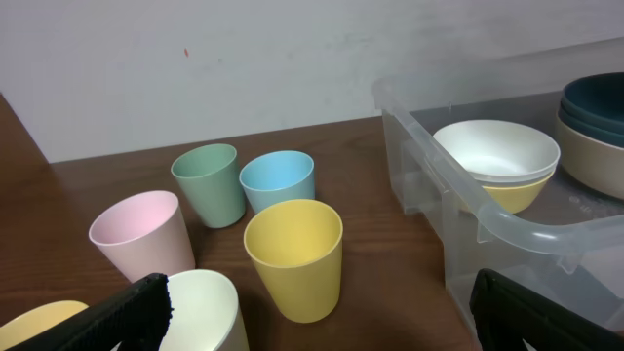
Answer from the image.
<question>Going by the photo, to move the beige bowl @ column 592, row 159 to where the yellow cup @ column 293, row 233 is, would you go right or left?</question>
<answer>left</answer>
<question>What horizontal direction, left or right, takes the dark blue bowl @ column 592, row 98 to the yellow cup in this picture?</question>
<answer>left</answer>
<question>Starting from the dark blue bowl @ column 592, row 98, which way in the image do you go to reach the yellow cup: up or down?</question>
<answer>down</answer>
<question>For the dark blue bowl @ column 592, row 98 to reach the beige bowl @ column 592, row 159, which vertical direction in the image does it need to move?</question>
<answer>down</answer>
